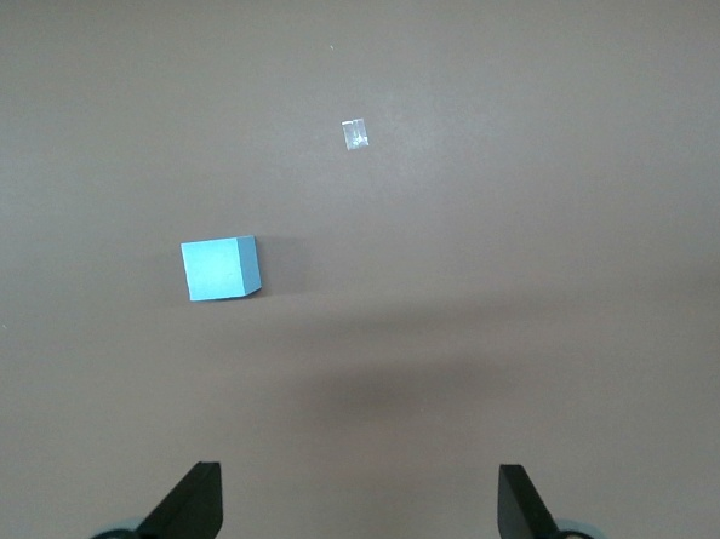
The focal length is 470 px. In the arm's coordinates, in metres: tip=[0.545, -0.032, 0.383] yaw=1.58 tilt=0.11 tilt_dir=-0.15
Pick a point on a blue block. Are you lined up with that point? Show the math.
Blue block: at (222, 267)
Spot straight below the gripper: (388, 284)
Offset right in the image ≈ -0.168 m
Offset up in the image ≈ 0.033 m
Image right, in the arm's axes = (cos(yaw), sin(yaw)) = (cos(1.58), sin(1.58)) = (-0.009, 1.000)
Image up, in the arm's axes = (-sin(yaw), cos(yaw)) = (-1.000, -0.009)
Move = offset right * image right + offset up * image up = -0.168 * (-0.009, 1.000) + 0.033 * (-1.000, -0.009) = (-0.031, -0.168) m
Goal = tip + move = (0.545, -0.032) + (-0.031, -0.168) = (0.514, -0.200) m
Distance to move = sqrt((-0.031)^2 + (-0.168)^2) = 0.171 m
Lined up (within 0.02 m)? 0.171 >= 0.02, so no
